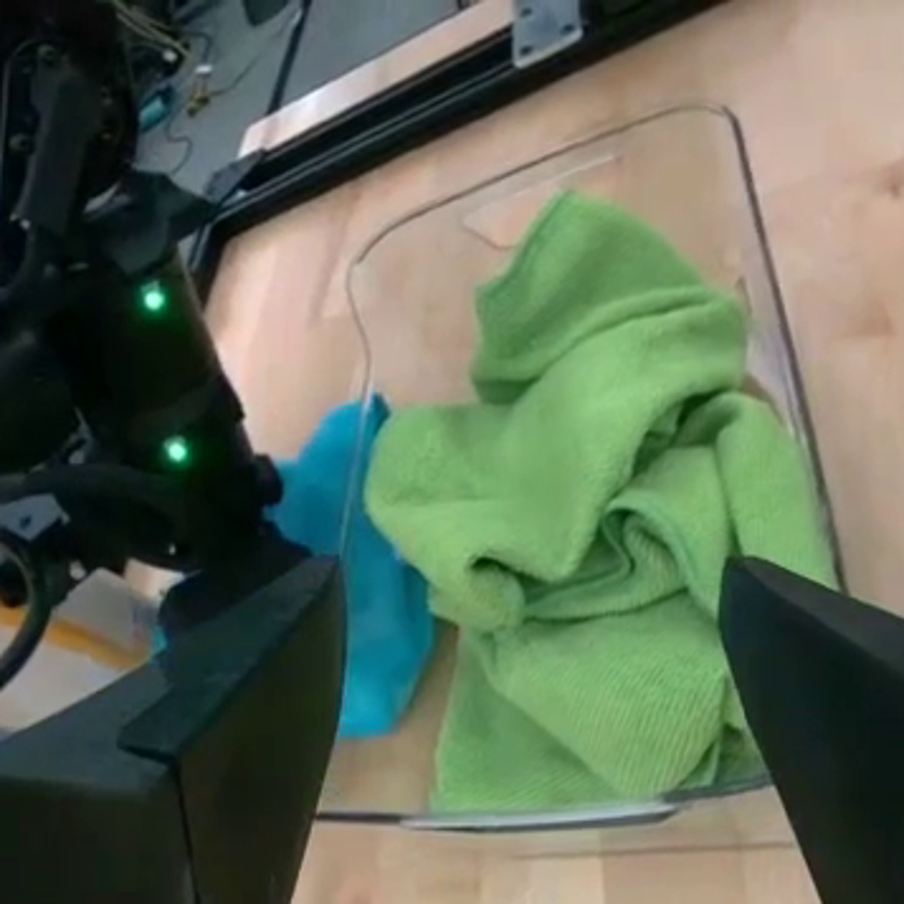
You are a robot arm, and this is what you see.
### Would moving the gripper 49 centimetres in its pointing direction leave it still before the sky-blue microfiber towel seen at (322, 477)?
No

### Tell me if the tool tip is pointed at the top green towel seen at (571, 495) with no more than 4 centimetres of miss.
No

### what sideways move puts the gripper in line with the sky-blue microfiber towel seen at (322, 477) (cm)? No need to be exact. Spell it out.
Eight centimetres left

### From the camera, how far is the top green towel seen at (571, 495) (cm)? No need to be exact. Spell it out.
Twenty-seven centimetres

